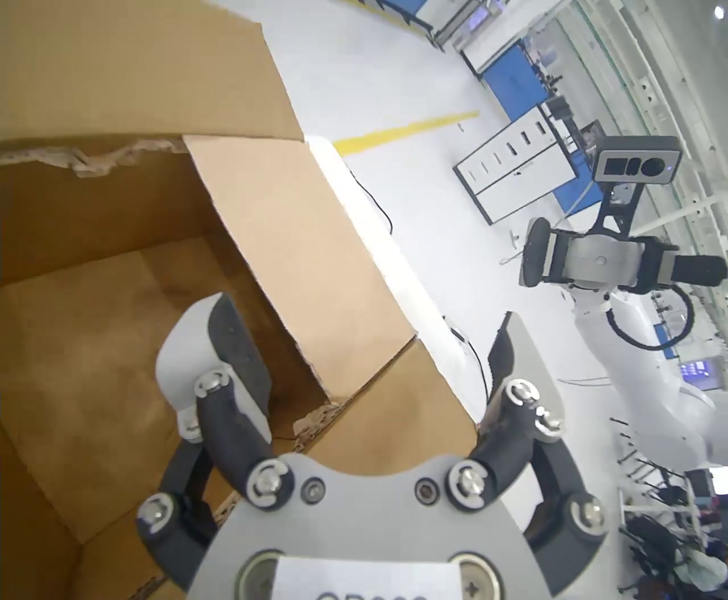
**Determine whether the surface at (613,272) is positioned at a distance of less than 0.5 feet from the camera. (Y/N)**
N

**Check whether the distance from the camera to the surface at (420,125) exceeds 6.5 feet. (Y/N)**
Y

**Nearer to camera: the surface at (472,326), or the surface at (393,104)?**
the surface at (472,326)

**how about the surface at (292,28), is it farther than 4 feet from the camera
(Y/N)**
Y

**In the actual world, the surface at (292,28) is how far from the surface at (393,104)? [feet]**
roughly 3.2 feet

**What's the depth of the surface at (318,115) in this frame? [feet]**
roughly 5.4 feet

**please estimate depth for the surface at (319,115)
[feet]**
roughly 5.4 feet

